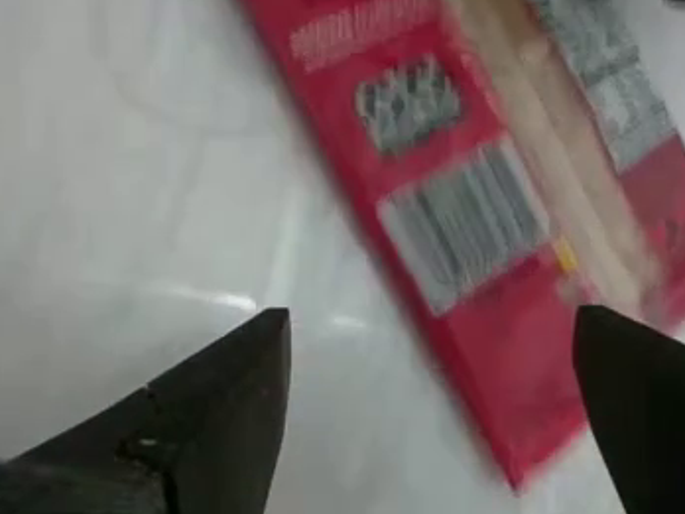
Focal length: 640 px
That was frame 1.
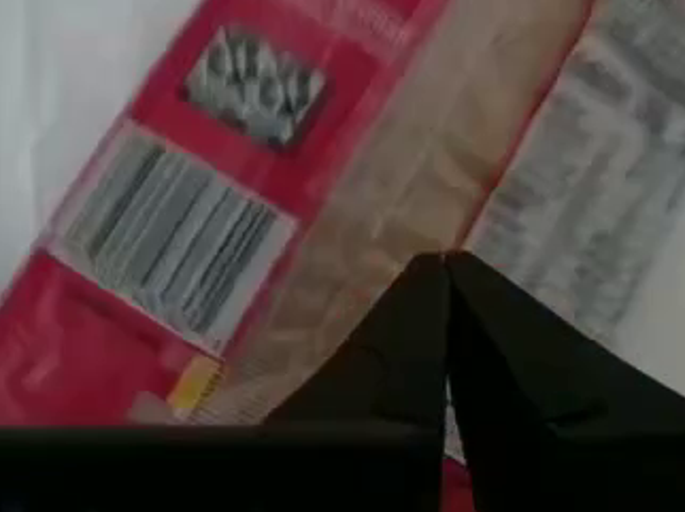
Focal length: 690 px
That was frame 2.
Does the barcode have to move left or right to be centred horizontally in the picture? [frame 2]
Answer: right
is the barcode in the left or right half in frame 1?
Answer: right
